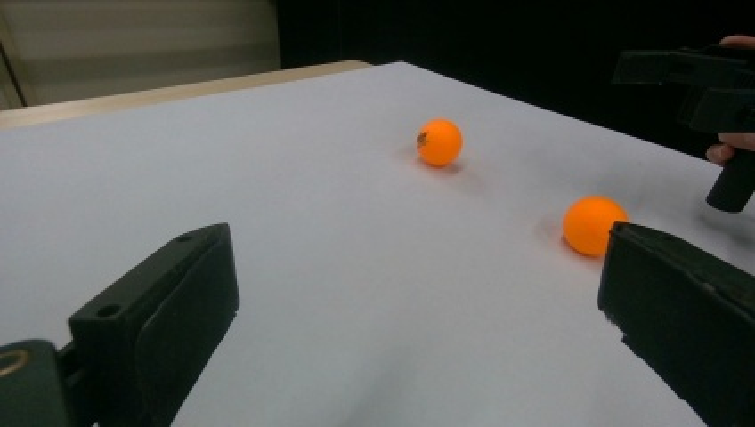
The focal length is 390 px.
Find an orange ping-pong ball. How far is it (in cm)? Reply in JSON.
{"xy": [590, 217], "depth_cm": 24.8}
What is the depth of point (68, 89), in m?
1.16
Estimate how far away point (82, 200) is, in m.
0.24
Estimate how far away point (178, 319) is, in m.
0.06
